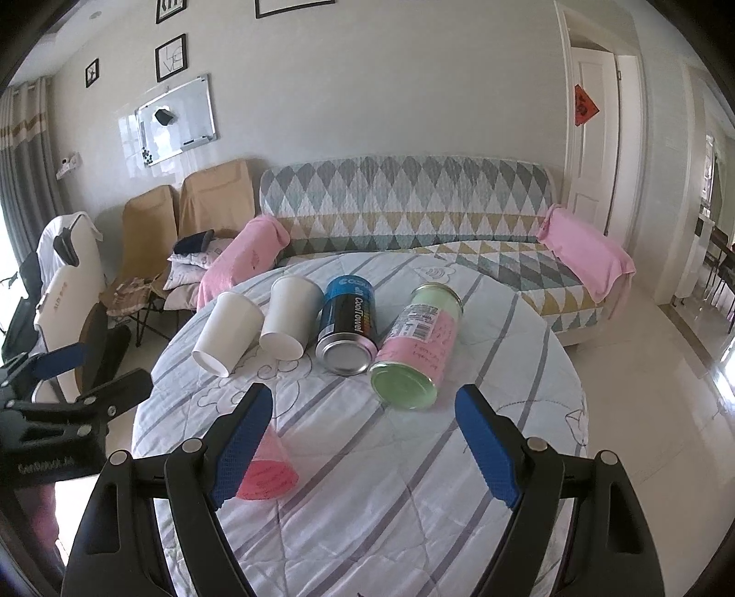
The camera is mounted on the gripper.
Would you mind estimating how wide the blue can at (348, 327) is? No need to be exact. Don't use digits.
six centimetres
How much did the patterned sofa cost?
Can't tell from the photo.
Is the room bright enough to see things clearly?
Yes, the room is well lit and most things are easy to make out.
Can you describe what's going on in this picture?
A gripper with black and blue fingers is held over a table with a white, striped cover, where some cups and cans are lying. Behind the table is a living area with a sofa covered in a diamond pattern, pink cloths over its arms, and a couple of brown-covered chairs. Frames and a whiteboard hang on the pale wall, and there is a white door to the right.
